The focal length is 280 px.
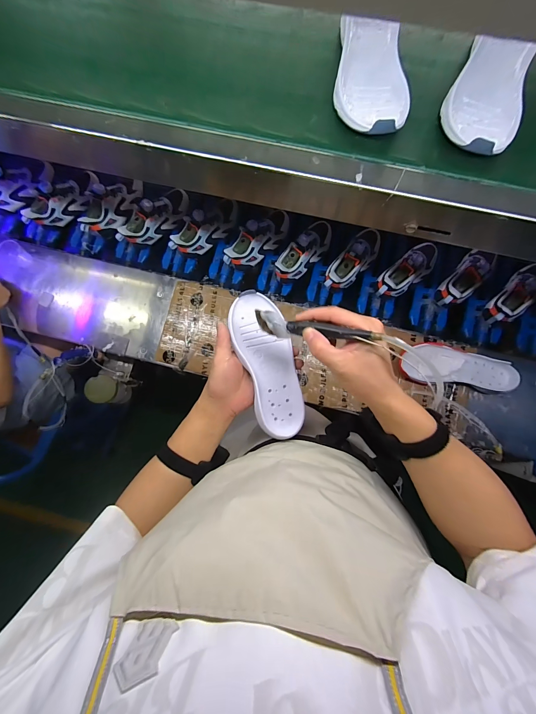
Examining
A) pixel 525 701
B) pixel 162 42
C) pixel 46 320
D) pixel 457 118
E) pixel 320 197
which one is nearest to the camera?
pixel 525 701

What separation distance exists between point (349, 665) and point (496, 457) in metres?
0.54

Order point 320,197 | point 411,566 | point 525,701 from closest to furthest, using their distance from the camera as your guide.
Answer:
point 525,701 < point 411,566 < point 320,197

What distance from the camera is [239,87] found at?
378 millimetres

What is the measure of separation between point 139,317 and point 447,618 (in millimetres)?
743

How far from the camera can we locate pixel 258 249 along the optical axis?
0.71 metres

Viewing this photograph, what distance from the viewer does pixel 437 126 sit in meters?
0.35

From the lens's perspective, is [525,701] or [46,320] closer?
[525,701]

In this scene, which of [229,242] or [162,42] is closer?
[162,42]

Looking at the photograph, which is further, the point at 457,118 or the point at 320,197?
the point at 320,197

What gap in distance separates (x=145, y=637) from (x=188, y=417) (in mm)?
255

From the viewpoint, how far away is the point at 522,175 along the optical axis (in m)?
0.35

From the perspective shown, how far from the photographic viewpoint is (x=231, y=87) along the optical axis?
379 mm

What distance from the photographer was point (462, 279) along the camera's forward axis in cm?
64.4

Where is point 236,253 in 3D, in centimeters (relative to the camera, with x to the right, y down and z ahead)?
(-7.7, -25.3, 69.3)

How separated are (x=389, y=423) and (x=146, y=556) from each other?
0.885ft

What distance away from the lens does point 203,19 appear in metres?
0.39

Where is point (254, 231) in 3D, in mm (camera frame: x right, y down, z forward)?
(-33, -301, 681)

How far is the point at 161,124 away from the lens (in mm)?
368

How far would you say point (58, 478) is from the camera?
3.839ft

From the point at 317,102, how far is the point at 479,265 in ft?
1.63

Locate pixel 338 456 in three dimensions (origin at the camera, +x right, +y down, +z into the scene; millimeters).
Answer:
(94, 132, 376)

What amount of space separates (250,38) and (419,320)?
2.048 ft
